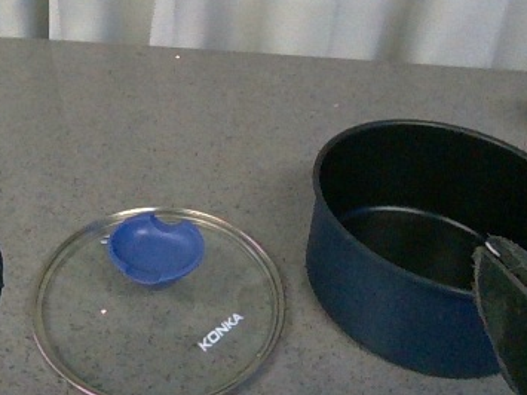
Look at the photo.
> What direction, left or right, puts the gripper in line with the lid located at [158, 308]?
left
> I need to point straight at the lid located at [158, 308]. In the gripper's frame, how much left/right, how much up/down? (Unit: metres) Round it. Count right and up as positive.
(-0.02, -0.23)
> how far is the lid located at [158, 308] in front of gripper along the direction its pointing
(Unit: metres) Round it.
0.21
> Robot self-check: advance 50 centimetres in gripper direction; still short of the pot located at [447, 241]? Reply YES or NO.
NO
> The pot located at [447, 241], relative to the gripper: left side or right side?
right
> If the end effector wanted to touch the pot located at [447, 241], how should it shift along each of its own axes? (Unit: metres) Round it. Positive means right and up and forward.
(0.20, -0.23, 0.27)
